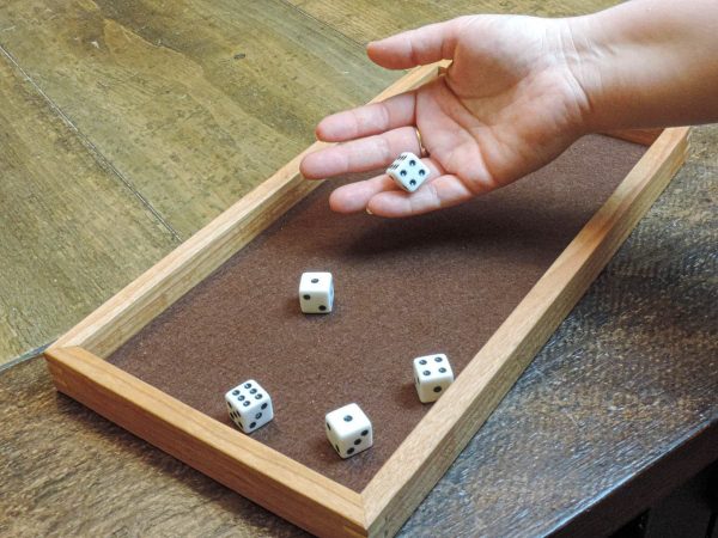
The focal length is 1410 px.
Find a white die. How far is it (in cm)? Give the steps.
Pixel: (348, 430)
Edge pixels: (340, 408), (357, 453)
Size in pixels = sqrt((357 - 340)^2 + (453 - 408)^2) = 48 px
Real size ≈ 1.9 cm
Distance from the camera = focal length * real size / size in pixels = 1410 * 1.9 / 48 = 55.8 cm
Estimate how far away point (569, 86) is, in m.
0.657
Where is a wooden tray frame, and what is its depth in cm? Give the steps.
Pixel: (432, 428)
Edge pixels: (102, 414), (681, 160)
Size in pixels = sqrt((681 - 102)^2 + (414 - 160)^2) = 632 px
Real size ≈ 26.4 cm
Distance from the camera = focal length * real size / size in pixels = 1410 * 26.4 / 632 = 58.9 cm
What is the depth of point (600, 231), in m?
0.642
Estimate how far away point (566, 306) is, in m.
0.624
